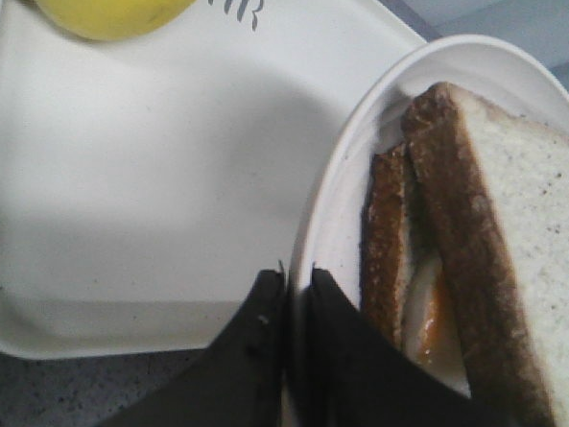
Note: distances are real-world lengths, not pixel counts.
The vector from pixel (391,222) to pixel (272,55) has a length of 183 millimeters.
In the depth comparison of pixel (369,75) and pixel (272,55), the closer one is pixel (272,55).
Of pixel (312,42) and pixel (248,11), nearest the camera position is pixel (248,11).
For pixel (371,340) versus pixel (537,312), closer to the camera is pixel (371,340).
From the viewpoint of this photo, pixel (391,222) is 154 millimeters away.
